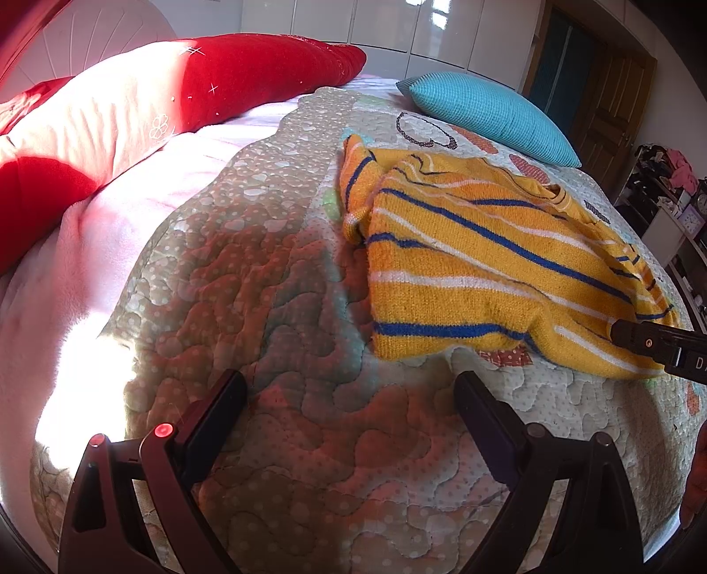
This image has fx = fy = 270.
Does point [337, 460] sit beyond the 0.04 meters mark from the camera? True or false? True
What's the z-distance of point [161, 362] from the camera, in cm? 10.0
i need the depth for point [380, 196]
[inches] 5.6
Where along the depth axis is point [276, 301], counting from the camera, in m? 0.136
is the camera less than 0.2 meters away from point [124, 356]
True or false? True
